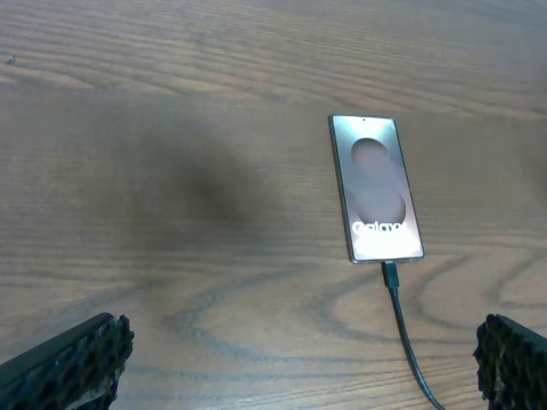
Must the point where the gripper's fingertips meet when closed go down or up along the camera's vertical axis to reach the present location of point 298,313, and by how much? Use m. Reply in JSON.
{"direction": "down", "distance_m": 0.058}

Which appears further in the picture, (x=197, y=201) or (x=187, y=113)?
(x=187, y=113)

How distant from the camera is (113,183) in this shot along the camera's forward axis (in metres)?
0.322

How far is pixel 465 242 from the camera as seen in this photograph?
1.241ft

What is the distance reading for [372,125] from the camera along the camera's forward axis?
1.304ft

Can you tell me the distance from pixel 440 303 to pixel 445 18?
41.7 cm

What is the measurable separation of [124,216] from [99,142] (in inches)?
2.86

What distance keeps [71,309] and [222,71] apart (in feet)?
0.854

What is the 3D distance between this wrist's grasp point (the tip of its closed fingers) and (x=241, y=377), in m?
0.217

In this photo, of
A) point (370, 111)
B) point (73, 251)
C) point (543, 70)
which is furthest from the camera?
point (543, 70)

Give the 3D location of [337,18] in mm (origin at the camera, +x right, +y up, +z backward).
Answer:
(82, 237, -464)

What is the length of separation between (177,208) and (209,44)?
190mm

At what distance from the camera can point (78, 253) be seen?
0.296m

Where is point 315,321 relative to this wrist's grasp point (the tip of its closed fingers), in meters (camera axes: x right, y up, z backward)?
(0.029, -0.066, -0.219)

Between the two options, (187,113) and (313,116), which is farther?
(313,116)

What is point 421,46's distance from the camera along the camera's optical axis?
482 millimetres

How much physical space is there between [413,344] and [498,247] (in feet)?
0.515

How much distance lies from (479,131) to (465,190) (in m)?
0.096

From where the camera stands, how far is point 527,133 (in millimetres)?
466

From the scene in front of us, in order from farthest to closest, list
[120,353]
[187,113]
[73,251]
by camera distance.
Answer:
[187,113], [73,251], [120,353]

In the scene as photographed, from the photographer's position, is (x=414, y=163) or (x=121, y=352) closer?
(x=121, y=352)

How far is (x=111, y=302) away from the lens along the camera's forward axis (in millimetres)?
287

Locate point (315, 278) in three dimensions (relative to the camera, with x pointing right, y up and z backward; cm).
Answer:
(3.8, -6.5, -32.8)

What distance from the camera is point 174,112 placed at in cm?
36.0

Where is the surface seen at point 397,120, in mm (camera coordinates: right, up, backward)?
(145, 99, -422)

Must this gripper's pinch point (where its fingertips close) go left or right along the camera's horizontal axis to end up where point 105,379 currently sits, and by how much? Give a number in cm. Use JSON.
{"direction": "left", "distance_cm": 4.8}

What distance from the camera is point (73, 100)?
0.342 metres
